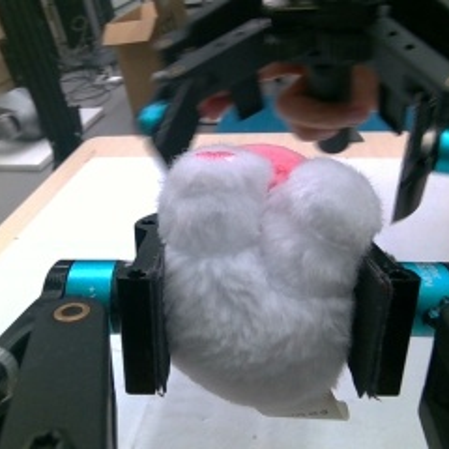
Lengthwise, the plush toy at column 268, row 285 comes in at around 5.7 cm.
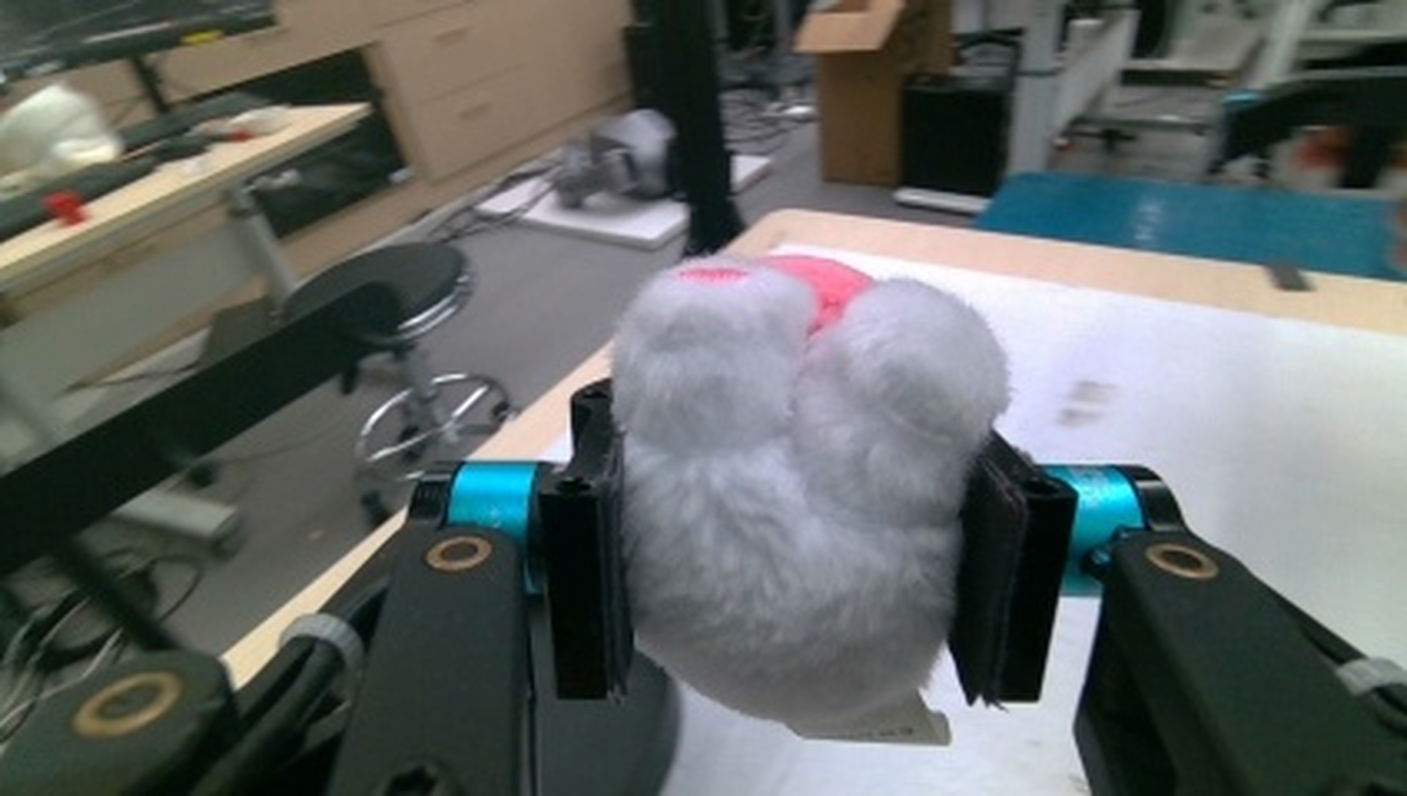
Lengthwise, the plush keychain toy at column 811, row 499 comes in at around 5.8 cm.
